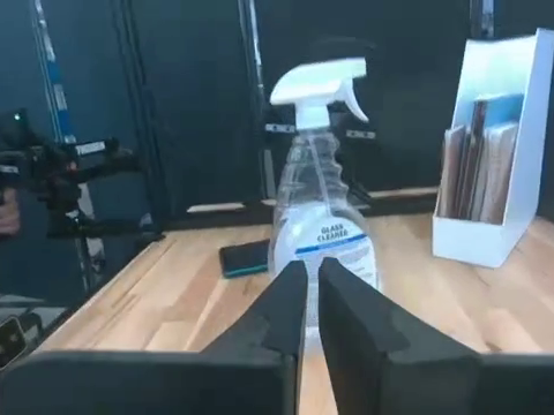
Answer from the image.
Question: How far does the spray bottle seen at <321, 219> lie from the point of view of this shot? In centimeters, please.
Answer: Somewhere near 33.6 centimeters.

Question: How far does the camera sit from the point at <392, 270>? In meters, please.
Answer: Somewhere near 0.526 meters.

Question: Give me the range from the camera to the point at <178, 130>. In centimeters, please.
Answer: Roughly 84.7 centimeters from the viewpoint.

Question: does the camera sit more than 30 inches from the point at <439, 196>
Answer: No

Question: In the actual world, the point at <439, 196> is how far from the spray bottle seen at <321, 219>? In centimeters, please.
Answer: Somewhere around 27.5 centimeters.

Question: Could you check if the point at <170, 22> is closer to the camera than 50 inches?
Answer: Yes

